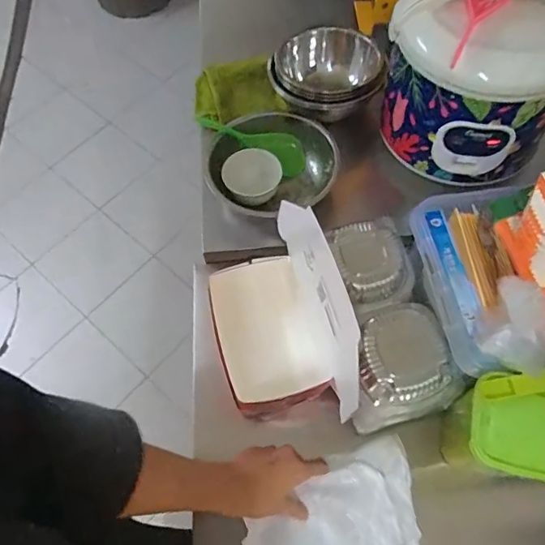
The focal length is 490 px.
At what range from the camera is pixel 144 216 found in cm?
180.5

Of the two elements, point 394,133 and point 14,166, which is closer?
point 394,133

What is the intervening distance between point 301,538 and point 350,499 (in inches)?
2.93

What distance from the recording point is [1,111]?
6.710 ft

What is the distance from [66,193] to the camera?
1.84 metres

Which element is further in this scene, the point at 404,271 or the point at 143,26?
the point at 143,26

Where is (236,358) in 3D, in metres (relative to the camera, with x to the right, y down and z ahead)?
(-0.049, 0.116, 0.655)

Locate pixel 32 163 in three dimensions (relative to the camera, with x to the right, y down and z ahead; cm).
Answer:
(-93.7, -42.5, 189.6)

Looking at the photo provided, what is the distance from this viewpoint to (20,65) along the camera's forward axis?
2.15m

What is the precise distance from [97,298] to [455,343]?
133.8cm

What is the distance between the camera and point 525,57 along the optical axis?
24.67 inches

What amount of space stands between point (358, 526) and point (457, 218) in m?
0.39

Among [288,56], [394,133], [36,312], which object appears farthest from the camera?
[36,312]

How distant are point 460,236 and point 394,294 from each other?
107 millimetres

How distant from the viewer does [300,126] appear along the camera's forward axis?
2.612 feet

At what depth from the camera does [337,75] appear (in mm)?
861

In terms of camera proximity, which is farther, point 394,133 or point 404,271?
point 394,133

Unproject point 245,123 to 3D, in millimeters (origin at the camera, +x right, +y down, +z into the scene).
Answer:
(-44, -241, 787)

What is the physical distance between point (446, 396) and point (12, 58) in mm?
2308

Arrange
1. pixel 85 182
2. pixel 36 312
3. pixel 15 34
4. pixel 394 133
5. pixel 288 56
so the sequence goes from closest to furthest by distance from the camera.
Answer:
1. pixel 394 133
2. pixel 288 56
3. pixel 36 312
4. pixel 85 182
5. pixel 15 34

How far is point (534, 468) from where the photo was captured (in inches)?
18.81

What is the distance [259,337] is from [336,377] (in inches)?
4.80

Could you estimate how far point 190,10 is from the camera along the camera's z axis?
2.19 m
